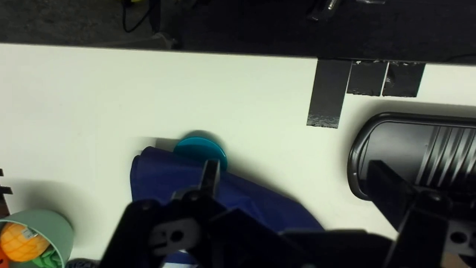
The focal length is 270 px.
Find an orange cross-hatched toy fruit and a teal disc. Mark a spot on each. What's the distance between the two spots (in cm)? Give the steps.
Orange cross-hatched toy fruit: pixel (24, 245), depth ≈ 53.8 cm
Teal disc: pixel (200, 146), depth ≈ 47.8 cm
Difference across the image ≈ 40.7 cm
Depth difference = 53.8 − 47.8 = 6.0 cm
Total distance = √(difference across the image² + depth difference²) = √(40.7² + 6.0²) = 41.1 cm
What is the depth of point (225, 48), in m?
1.153
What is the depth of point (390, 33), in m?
1.048
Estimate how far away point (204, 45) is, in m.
1.164
